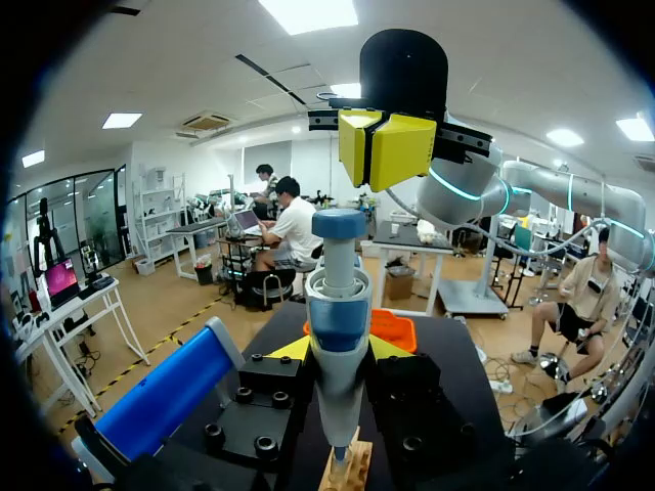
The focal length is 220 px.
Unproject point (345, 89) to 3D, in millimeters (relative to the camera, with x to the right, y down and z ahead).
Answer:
(113, -2206, 2273)

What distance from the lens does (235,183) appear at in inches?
226.08

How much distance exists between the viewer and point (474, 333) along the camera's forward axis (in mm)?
1646

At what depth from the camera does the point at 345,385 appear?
0.09 metres

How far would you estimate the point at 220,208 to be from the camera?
7.947ft

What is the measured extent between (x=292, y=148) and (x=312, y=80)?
132.04 inches

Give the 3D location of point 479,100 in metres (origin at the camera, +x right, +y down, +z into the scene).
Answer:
(1.968, -2.137, 1.929)

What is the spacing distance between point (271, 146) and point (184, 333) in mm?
5353

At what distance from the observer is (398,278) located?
7.563 feet

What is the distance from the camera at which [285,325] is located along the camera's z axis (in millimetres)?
682

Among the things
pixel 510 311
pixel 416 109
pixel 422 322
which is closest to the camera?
pixel 416 109

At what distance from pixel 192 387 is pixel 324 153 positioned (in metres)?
5.59

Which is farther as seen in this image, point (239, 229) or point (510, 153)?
point (510, 153)

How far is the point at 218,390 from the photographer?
32.1 cm

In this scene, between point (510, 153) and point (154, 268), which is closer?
point (154, 268)

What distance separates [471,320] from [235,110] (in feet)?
14.70

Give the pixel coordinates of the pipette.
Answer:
[338, 339]

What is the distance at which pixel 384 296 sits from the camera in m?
2.47
